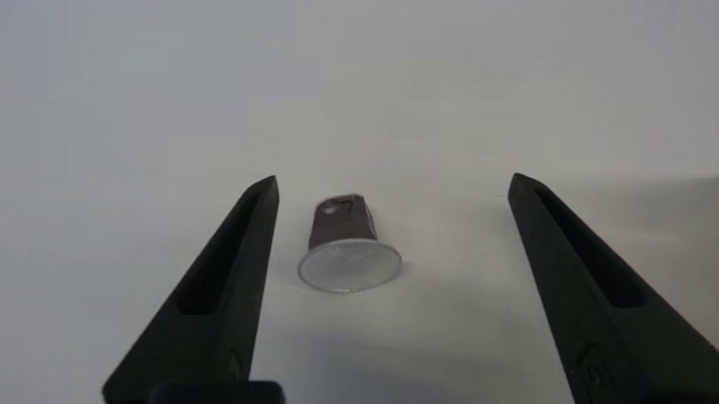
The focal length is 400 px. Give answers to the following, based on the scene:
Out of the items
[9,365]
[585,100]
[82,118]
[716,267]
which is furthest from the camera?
[82,118]

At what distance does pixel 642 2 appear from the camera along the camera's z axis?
0.522ft

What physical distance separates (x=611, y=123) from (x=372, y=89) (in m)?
0.098

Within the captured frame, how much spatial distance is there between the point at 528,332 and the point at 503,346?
0.010 metres

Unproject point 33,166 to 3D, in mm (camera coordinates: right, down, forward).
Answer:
(-177, -19, 217)

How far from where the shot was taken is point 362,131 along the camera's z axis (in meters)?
0.175

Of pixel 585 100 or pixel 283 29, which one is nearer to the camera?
pixel 585 100

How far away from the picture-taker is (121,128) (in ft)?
0.685

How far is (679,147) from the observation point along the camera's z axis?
0.468 ft

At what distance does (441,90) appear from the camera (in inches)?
6.73

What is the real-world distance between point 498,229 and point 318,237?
0.228 feet

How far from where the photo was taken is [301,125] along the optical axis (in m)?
0.183

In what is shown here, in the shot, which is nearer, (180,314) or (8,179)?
(180,314)

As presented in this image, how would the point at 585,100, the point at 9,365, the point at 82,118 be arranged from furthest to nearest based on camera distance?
the point at 82,118 > the point at 9,365 > the point at 585,100

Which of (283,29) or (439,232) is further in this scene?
(283,29)

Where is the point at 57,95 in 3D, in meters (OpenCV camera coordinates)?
(-0.171, -0.060, 0.226)

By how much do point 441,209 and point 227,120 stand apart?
0.112 meters

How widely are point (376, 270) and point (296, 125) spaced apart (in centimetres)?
7.8

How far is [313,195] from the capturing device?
0.173 m

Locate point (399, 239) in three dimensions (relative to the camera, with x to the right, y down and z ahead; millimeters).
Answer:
(16, 15, 160)

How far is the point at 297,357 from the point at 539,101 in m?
0.143

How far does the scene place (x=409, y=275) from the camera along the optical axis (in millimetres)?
155

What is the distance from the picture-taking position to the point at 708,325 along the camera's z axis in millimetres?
128
